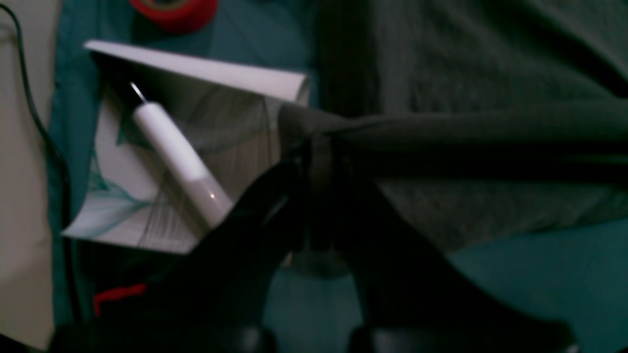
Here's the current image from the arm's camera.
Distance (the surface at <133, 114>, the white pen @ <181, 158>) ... 0.040 m
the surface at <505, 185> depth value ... 0.153 m
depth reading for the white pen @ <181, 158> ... 0.150 m
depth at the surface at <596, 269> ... 0.150 m
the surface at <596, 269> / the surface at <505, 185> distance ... 0.071 m
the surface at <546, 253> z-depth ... 0.153 m
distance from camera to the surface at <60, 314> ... 0.162 m
